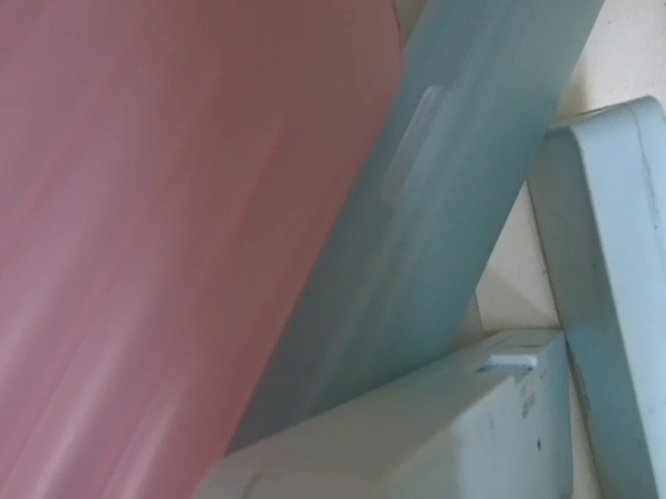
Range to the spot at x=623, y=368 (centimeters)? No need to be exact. around 15 centimeters
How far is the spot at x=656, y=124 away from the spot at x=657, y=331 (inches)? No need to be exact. around 2 inches
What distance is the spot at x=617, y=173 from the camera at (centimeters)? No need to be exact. around 14 centimeters
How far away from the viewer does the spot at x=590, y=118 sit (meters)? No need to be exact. around 0.14 meters
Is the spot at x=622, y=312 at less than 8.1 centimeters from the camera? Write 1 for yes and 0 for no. 0
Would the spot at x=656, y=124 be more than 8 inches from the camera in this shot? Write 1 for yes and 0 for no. 0
